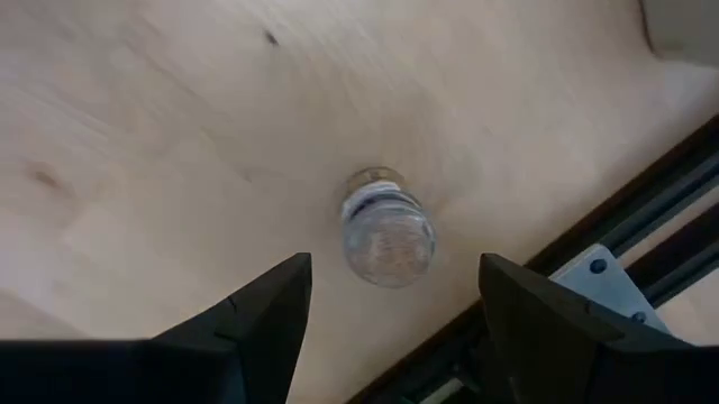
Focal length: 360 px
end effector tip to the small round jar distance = 3.7cm
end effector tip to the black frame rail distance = 16.5cm
